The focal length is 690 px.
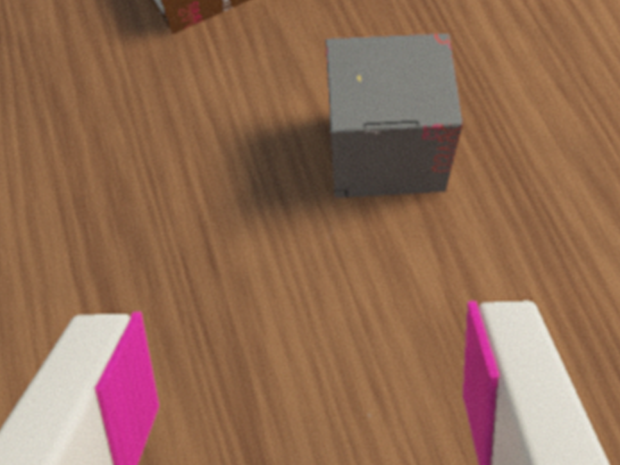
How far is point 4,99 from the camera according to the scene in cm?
44.3

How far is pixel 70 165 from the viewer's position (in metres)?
0.420

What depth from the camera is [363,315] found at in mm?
370

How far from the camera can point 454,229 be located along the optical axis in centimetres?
38.8

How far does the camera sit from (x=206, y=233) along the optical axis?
1.301 feet

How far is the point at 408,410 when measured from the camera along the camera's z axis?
348 millimetres

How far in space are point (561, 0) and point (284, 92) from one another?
19.8cm

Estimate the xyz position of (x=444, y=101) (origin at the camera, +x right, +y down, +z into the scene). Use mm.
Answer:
(67, -66, 340)

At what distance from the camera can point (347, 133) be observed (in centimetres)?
33.8

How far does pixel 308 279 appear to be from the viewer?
1.250 ft

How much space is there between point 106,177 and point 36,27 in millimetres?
127

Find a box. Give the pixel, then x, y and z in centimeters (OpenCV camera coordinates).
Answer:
(392,113), at (4.1, -5.9, 33.9)

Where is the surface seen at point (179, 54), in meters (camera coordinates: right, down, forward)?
(-0.083, -0.114, 0.451)
